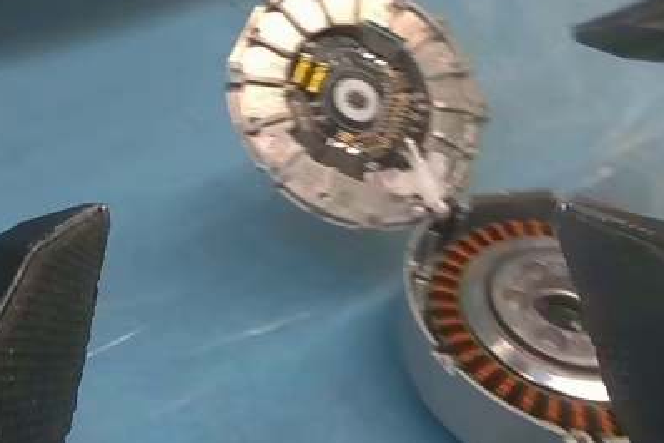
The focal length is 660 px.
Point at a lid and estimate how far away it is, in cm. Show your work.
Location: (358, 109)
Edge pixels: (236, 43), (471, 160)
Size in the image = √((471 − 236)² + (160 − 43)²) = 263 px
Actual size ≈ 7.8 cm
Depth = focal length × actual size / size in the image = 660 × 7.8 / 263 = 19.6 cm
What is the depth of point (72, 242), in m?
0.09
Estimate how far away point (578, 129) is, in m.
0.31
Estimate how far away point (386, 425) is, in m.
0.19
